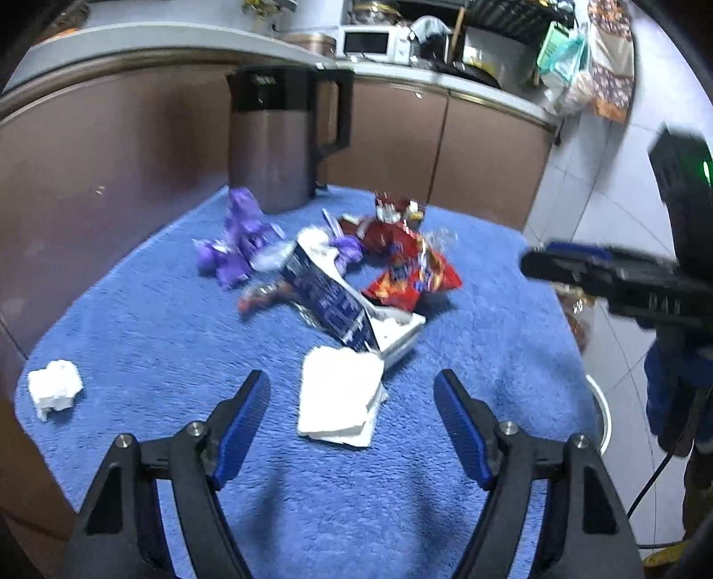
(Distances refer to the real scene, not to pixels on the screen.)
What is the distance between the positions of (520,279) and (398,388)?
0.255m

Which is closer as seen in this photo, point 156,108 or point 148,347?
point 148,347

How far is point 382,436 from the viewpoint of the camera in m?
0.165

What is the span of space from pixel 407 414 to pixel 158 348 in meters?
0.213

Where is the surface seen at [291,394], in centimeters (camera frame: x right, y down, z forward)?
(-4.4, 6.8, 18.3)

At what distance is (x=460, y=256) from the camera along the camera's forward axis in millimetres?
349

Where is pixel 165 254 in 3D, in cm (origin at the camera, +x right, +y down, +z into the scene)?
(-24.9, -5.9, 29.7)

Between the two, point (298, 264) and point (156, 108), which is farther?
point (156, 108)

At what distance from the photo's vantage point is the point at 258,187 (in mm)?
372

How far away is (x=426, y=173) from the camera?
989 mm

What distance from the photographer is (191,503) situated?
4.2cm

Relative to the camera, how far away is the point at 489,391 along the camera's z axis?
19.4 centimetres

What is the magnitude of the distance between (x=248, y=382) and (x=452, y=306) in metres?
0.226

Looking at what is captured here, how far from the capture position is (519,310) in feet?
0.898

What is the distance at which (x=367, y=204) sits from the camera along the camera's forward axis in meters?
0.454

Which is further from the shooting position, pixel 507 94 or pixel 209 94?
pixel 507 94

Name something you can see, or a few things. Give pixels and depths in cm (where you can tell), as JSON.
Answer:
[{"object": "crumpled wad", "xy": [56, 388]}, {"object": "red bag", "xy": [415, 276], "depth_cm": 21.0}, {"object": "torn carton", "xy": [330, 299], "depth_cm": 21.8}, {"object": "kettle", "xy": [281, 138], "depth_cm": 33.6}, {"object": "flat white tissue", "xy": [339, 397], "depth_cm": 16.2}]

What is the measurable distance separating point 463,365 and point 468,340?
3.2 centimetres
